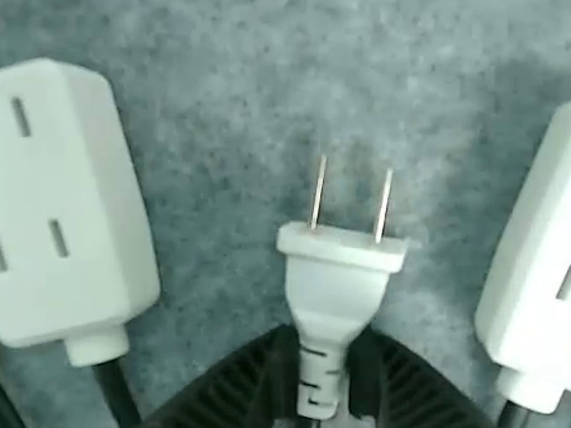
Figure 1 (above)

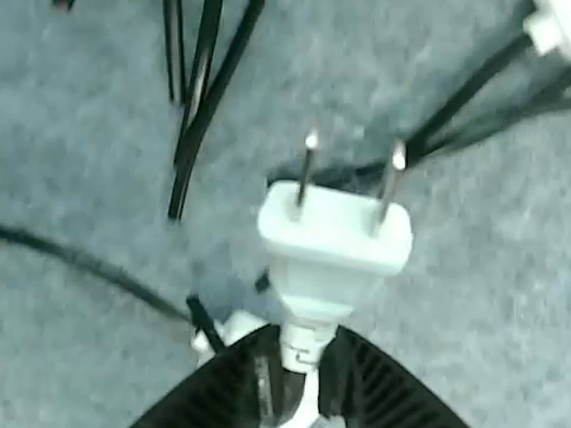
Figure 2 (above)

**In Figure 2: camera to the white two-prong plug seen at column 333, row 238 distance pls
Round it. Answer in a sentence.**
The range from the camera to the white two-prong plug seen at column 333, row 238 is 9 cm.

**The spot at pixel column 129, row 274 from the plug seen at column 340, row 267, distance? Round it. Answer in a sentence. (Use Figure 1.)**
The vector from the spot at pixel column 129, row 274 to the plug seen at column 340, row 267 has a length of 3 cm.

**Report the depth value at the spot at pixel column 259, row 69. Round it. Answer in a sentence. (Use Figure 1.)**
Looking through the camera, the spot at pixel column 259, row 69 is about 10 cm away.

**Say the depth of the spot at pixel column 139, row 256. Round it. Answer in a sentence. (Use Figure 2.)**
The camera sees the spot at pixel column 139, row 256 at a depth of 22 cm.

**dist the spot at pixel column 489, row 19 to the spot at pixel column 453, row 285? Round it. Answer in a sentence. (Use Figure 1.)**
The vector from the spot at pixel column 489, row 19 to the spot at pixel column 453, row 285 has a length of 5 cm.

